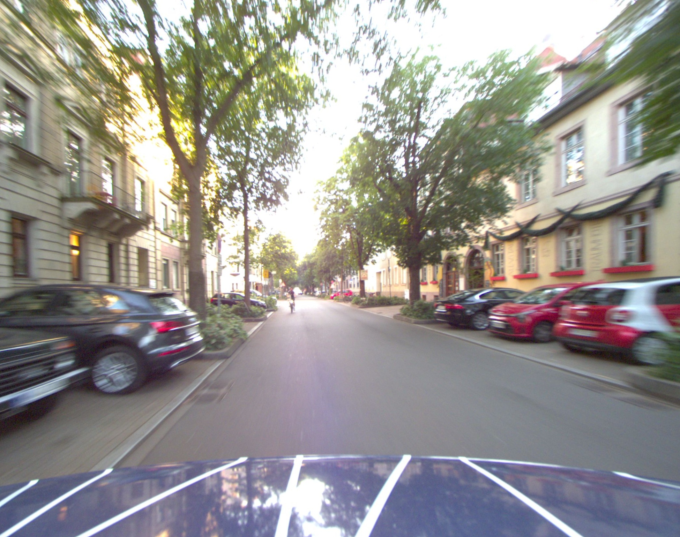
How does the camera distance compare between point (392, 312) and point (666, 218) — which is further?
point (392, 312)

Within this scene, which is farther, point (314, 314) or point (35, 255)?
point (314, 314)

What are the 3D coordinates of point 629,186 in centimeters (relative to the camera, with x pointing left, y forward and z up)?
(-974, 1266, 271)

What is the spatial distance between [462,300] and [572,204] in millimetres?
7445

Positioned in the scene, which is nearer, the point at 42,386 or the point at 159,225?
the point at 42,386

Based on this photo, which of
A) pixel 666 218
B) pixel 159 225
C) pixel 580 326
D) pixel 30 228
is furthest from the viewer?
pixel 159 225

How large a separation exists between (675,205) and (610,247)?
2.24 meters

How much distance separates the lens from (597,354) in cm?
668

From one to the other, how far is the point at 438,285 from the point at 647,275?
1541 cm

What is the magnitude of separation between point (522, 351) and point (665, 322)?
2679mm

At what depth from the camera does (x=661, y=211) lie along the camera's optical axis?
1165cm

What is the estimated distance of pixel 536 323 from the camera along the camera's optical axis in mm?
8591

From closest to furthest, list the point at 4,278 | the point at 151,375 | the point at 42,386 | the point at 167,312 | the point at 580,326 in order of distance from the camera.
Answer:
the point at 42,386 < the point at 151,375 < the point at 167,312 < the point at 580,326 < the point at 4,278

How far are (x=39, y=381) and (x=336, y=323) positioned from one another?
503 inches

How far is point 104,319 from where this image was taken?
426 cm

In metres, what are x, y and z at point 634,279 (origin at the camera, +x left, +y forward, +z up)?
(-9.84, 12.25, -0.48)

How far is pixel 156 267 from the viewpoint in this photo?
1726 cm

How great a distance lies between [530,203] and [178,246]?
21.0 metres

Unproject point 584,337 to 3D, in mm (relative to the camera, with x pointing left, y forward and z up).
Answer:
(-4785, 6937, -1414)

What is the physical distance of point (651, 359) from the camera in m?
6.01

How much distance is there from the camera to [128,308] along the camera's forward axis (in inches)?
172

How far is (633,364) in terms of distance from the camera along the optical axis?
20.4 feet

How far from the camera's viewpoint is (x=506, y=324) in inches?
355
